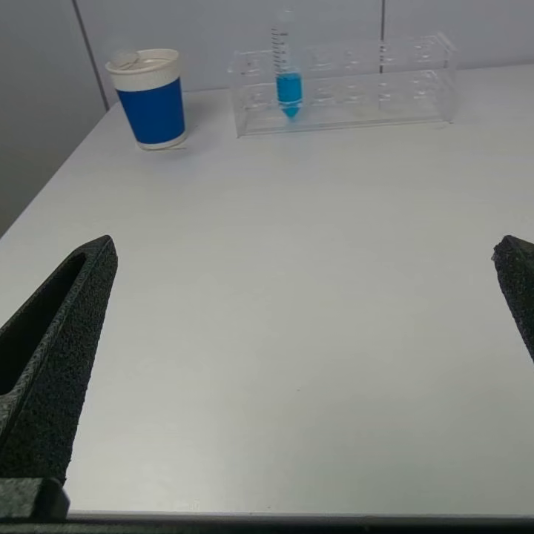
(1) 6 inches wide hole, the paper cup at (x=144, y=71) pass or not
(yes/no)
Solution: Yes.
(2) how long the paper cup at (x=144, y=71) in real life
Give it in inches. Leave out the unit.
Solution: 4.6
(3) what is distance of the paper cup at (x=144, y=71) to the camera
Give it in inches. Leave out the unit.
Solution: 19.3
